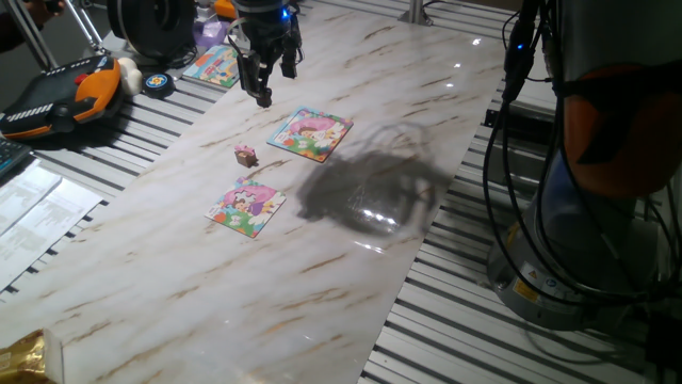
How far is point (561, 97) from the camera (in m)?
0.509
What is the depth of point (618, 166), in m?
0.479
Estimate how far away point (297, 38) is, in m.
0.817
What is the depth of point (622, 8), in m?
0.430
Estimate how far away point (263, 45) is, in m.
0.734
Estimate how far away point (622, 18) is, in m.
0.434
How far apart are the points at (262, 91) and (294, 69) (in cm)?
9.3
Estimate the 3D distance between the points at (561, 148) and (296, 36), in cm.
47.0
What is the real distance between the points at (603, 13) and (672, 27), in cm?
5.7
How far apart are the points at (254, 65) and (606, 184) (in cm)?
49.2
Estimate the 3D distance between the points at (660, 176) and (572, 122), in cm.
9.5
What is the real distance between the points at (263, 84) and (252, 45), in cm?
6.2
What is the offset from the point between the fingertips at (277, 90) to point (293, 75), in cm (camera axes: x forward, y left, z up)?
1.9, -2.5, 3.0
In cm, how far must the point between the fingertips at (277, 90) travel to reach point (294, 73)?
4.5
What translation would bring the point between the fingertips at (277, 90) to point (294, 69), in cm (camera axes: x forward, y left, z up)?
1.0, -2.8, 3.7
